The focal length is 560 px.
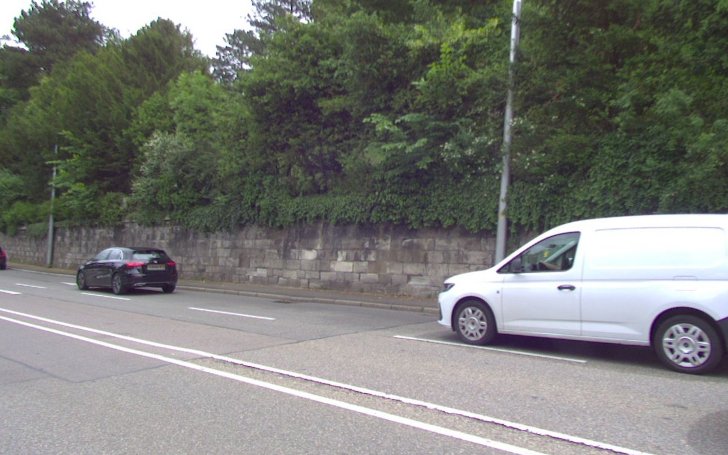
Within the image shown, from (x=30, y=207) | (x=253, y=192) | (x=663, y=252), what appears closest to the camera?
(x=663, y=252)

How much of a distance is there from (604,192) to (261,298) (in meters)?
10.4

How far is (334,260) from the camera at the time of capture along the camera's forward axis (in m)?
16.2

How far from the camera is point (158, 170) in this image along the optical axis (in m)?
22.4

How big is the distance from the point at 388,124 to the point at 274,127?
4.43 m

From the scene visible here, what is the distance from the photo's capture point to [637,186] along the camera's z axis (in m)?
10.6

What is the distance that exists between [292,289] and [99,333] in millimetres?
7175

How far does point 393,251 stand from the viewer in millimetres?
14807

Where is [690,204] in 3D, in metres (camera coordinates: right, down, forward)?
(5.84, -0.40, 10.08)

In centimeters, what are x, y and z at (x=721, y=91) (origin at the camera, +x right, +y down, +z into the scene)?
(620, -229, 978)

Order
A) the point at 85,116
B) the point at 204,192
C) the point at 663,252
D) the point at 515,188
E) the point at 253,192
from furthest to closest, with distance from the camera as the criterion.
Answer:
the point at 85,116 > the point at 204,192 > the point at 253,192 > the point at 515,188 > the point at 663,252

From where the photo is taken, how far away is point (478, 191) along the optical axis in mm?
12808

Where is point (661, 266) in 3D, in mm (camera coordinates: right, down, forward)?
(3449, 440, 6520)

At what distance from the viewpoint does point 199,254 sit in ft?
68.4

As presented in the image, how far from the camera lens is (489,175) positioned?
1291 centimetres

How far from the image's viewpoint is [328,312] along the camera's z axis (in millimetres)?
14158

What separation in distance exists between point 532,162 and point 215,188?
38.5 ft

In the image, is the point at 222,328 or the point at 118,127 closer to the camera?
the point at 222,328

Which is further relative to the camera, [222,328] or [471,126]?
[471,126]

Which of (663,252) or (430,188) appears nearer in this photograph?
(663,252)

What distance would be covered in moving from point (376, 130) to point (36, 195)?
90.3 ft

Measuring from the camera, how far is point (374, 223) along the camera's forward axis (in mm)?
14916

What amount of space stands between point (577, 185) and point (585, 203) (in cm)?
42
